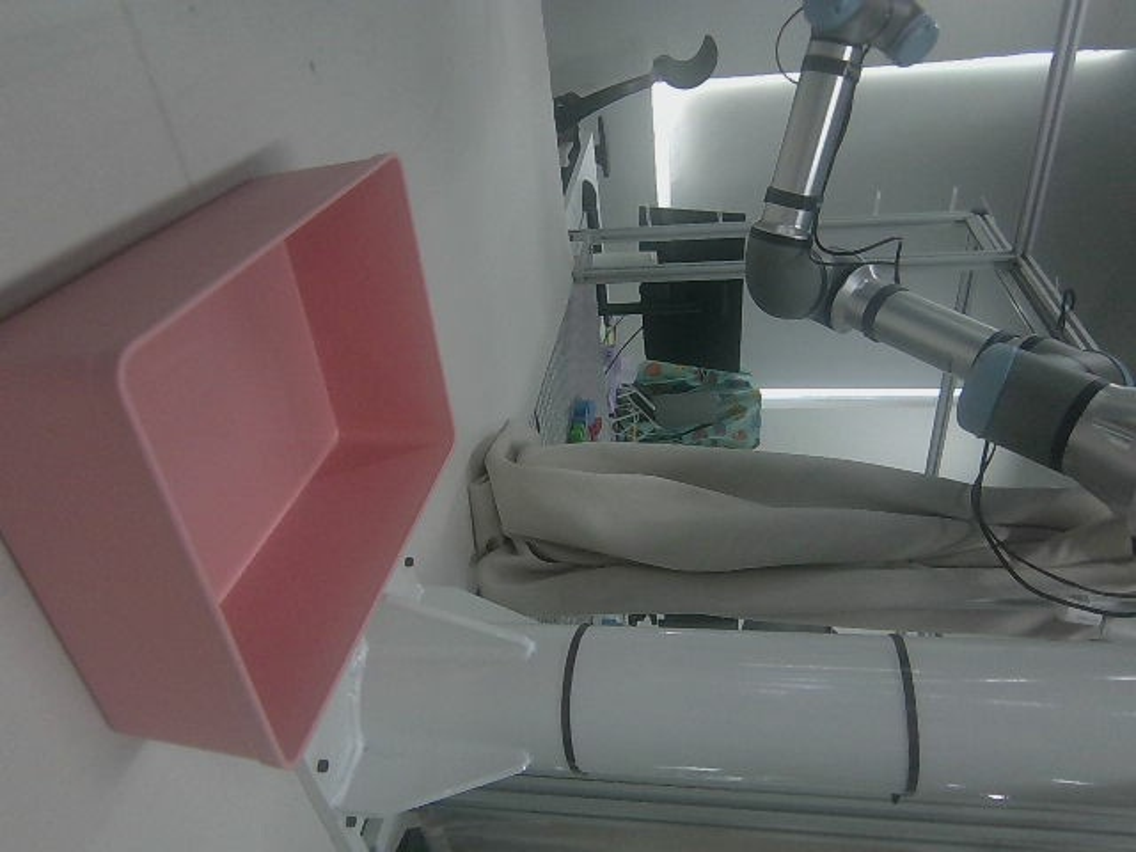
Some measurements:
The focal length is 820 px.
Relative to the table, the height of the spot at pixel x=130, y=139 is 0.0 cm.
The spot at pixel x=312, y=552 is 4.1 cm above the table.
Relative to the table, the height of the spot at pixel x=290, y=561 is 2.8 cm.
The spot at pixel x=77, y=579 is 3.4 cm above the table.
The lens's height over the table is 31.5 cm.
